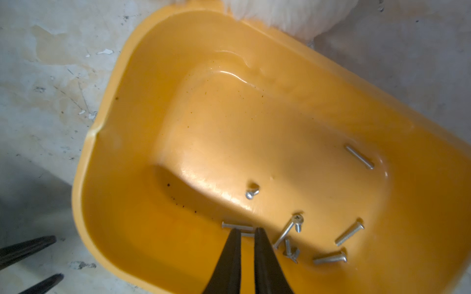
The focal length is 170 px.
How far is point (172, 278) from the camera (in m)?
0.12
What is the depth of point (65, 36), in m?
0.14
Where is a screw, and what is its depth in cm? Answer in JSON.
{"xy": [357, 227], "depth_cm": 16.4}
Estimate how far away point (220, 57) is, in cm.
13.3
